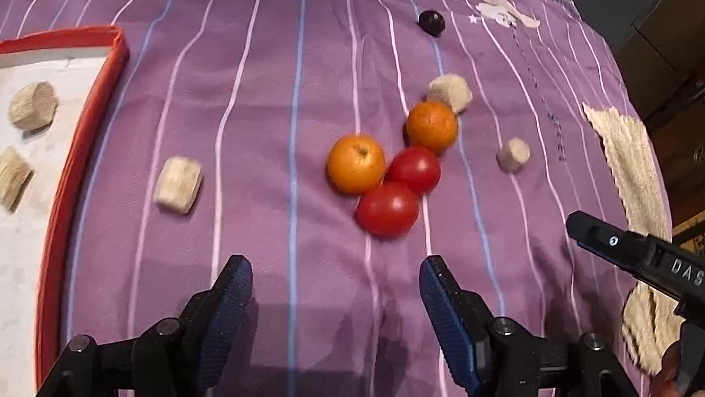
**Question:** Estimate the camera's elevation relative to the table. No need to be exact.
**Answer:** about 17cm

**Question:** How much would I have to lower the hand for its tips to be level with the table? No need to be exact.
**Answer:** about 4cm

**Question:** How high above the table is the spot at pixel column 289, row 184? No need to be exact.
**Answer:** about 0cm

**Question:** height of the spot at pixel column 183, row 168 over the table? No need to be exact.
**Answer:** about 2cm

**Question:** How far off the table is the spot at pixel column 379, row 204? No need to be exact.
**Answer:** about 2cm

